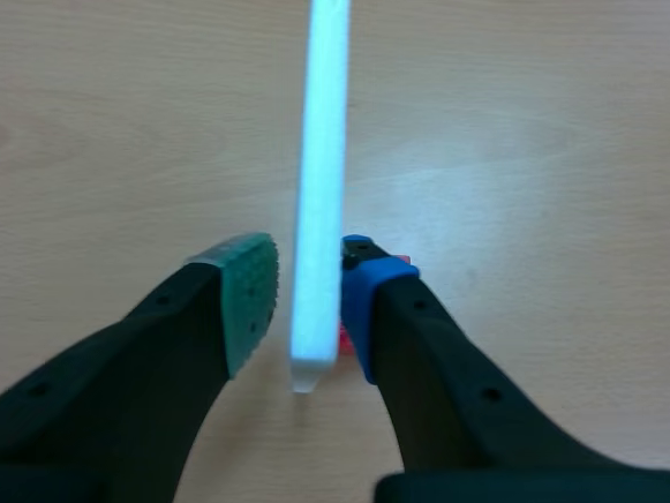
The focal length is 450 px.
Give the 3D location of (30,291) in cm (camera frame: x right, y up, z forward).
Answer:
(-11.5, -1.5, 17.2)

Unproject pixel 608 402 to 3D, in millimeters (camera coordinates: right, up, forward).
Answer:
(100, -55, 162)

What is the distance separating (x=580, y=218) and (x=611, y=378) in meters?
0.065

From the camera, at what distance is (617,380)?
0.538 ft

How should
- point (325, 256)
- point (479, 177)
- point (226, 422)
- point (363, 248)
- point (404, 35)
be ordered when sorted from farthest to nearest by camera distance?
point (404, 35) > point (479, 177) > point (226, 422) > point (363, 248) > point (325, 256)

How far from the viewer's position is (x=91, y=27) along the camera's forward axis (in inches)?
8.49

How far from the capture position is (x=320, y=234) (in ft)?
0.209

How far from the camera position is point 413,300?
87 mm

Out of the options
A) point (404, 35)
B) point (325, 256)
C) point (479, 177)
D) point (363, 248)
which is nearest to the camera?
point (325, 256)

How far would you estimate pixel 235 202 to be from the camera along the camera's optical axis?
18.6cm

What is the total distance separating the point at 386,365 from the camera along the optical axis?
3.71 inches

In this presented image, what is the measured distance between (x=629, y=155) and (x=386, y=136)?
4.36 inches

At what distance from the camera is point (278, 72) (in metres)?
0.209

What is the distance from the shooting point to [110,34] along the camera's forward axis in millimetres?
214

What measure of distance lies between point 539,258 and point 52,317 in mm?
189

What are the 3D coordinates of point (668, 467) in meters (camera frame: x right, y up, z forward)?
(0.117, -0.076, 0.154)

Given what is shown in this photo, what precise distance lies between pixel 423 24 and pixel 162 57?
0.128 m

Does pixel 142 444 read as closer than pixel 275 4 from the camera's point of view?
Yes

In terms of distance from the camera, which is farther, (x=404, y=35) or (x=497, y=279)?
(x=404, y=35)

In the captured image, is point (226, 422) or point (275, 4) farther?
point (275, 4)

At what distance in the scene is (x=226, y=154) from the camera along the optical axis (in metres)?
0.193

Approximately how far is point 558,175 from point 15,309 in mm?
225

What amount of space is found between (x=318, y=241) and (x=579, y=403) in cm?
14.5
